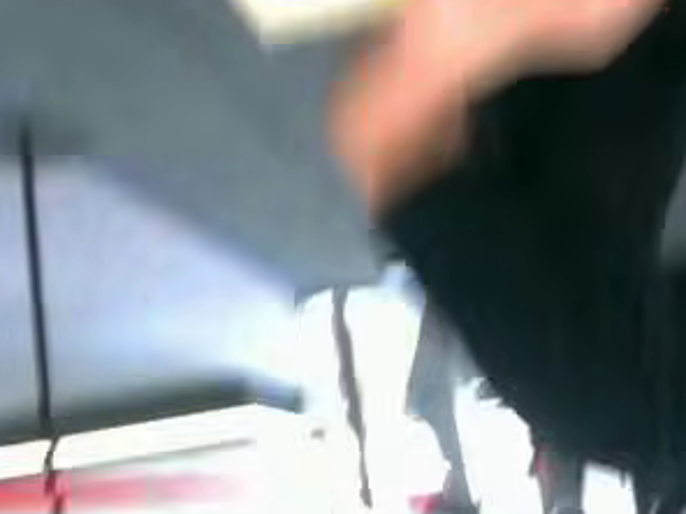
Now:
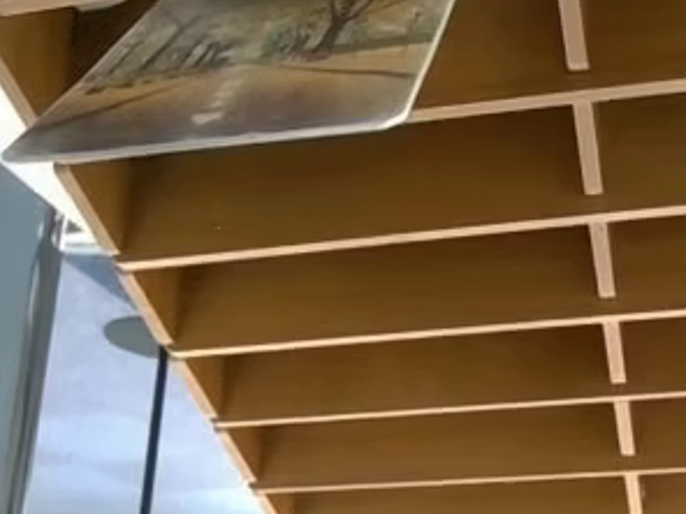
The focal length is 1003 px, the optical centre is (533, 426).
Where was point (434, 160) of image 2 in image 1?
out of view
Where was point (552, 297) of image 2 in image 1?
out of view
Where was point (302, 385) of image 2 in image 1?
out of view
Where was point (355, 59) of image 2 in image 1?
out of view
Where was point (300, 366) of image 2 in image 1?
out of view
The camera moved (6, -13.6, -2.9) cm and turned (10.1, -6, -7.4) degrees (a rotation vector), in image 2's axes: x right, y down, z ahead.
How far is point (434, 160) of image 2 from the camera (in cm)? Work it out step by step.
Same point in image 1: out of view, so can't triangulate
Depth ~ 19.2 cm
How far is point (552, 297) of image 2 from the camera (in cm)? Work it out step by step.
Same point in image 1: out of view, so can't triangulate
Depth ~ 20.5 cm
